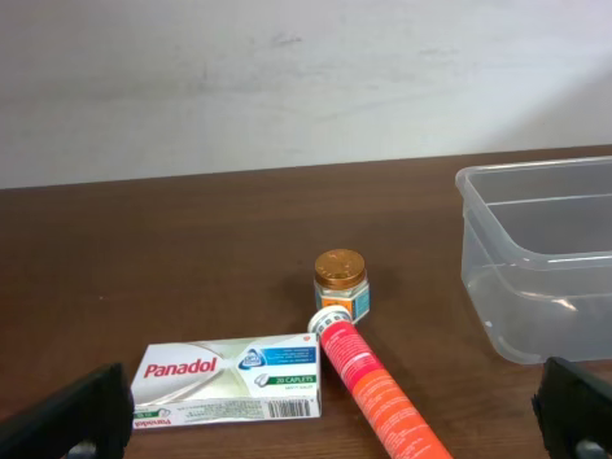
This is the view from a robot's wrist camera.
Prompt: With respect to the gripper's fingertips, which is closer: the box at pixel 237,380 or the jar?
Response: The box.

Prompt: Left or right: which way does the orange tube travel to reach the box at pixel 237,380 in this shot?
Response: Left.

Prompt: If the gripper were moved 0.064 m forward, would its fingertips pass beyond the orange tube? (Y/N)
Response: N.

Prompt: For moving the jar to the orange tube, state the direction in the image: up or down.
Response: Down.

